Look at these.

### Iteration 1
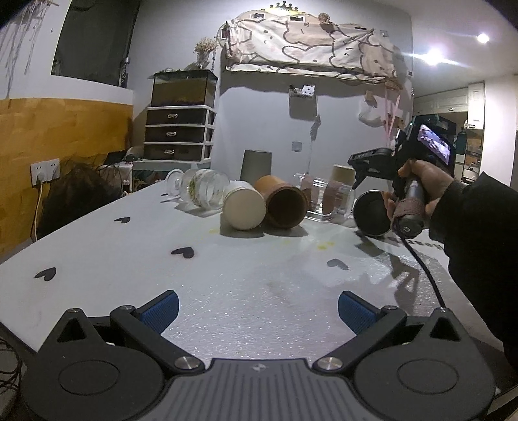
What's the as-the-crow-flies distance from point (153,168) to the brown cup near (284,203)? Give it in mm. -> 881 mm
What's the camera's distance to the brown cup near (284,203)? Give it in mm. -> 403 mm
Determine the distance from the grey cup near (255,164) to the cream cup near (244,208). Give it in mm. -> 184 mm

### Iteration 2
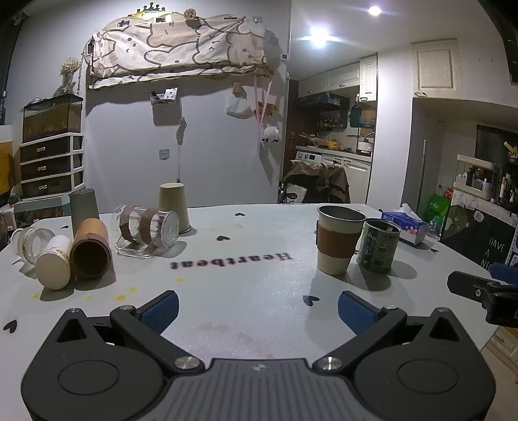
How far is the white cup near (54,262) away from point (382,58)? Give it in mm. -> 2490 mm
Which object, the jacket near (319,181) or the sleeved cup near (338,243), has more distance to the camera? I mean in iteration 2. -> The jacket
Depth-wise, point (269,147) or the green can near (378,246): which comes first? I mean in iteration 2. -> The green can near (378,246)
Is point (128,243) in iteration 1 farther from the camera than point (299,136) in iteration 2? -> No
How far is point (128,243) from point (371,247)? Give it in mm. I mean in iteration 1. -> 358 mm
